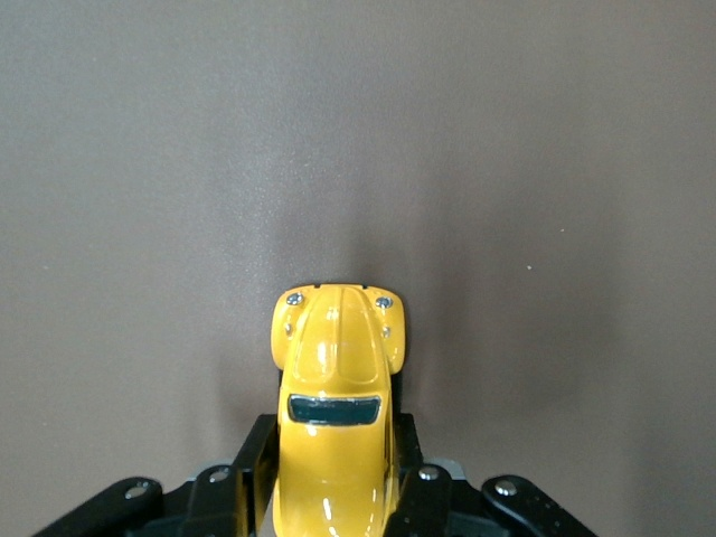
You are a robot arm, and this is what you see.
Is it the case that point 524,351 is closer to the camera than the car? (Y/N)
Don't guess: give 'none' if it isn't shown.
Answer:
N
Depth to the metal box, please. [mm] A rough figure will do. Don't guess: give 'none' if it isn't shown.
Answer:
none
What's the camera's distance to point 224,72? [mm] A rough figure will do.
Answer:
160 mm
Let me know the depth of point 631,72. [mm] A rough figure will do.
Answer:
159 mm
